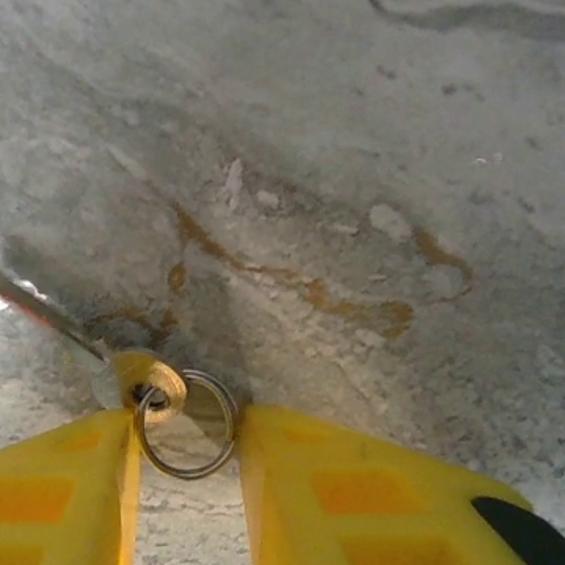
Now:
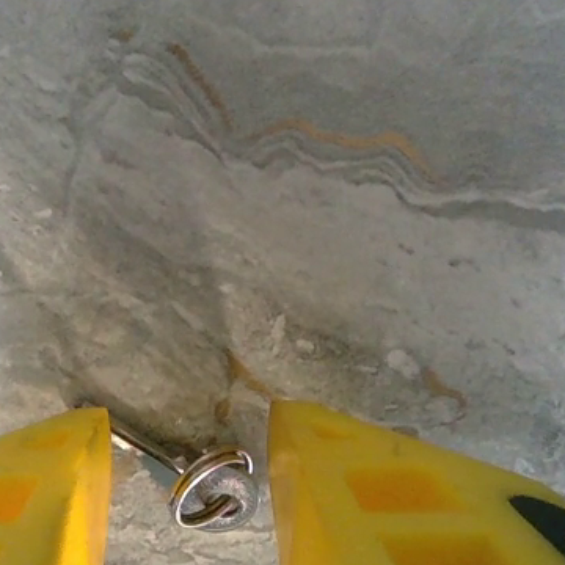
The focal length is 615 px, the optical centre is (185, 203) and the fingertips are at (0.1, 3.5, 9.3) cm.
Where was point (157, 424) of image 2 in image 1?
[105, 294]
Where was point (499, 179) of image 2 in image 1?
out of view
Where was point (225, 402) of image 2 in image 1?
[179, 268]
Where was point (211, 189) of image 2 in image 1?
[141, 1]
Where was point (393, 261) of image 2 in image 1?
[370, 89]
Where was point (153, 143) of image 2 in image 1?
out of view
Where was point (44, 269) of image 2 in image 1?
out of view
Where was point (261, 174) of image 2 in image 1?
out of view
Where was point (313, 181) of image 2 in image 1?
out of view
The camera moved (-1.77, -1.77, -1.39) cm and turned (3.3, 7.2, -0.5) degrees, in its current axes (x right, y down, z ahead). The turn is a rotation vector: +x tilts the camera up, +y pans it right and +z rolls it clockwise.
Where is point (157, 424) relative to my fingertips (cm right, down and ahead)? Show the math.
Same point in image 1: (105, 294)
Lens distortion: small
With the camera's turn undone = (105, 294) rotated by (-3.3, -7.2, 0.5) degrees = (22, 332)
Parallax in x = 22 − 157 = -135 px
Pixels from centre = 22 − 185 = -163 px
Depth = (focal length × move right − pixels from centre × move ahead) / parallax = (615 × (-1.77) − (-163) × (-1.39)) / (-135) = (-1088.55 − 226.57) / (-135) = -1315.12 / (-135) = 9.7 cm
Right of the camera = (x − centre x) × depth / focal length = (157 − 185) × 9.7 / 615 = -0.4 cm
Down from the camera = (y − centre y) × depth / focal length = (424 − 203) × 9.7 / 615 = 3.5 cm
From the fingertips = (right, down, depth) − fingertips = (-0.4, 3.5, 9.7) − (0.1, 3.5, 9.3) = (-0.5, 0.0, 0.4) cm
Between the fingers? yes
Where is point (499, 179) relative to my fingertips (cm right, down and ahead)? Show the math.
Same point in image 1: out of view, so can't triangulate
Estimated depth ≈ 8.6 cm
Right of the camera = (x − centre x) × depth / focal length = (499 − 185) × 8.6 / 615 = 4.4 cm
Down from the camera = (y − centre y) × depth / focal length = (179 − 203) × 8.6 / 615 = -0.3 cm
From the fingertips = (right, down, depth) − fingertips = (4.4, -0.3, 8.6) − (0.1, 3.5, 9.3) = (4.3, -3.8, -0.7) cm
Between the fingers? no
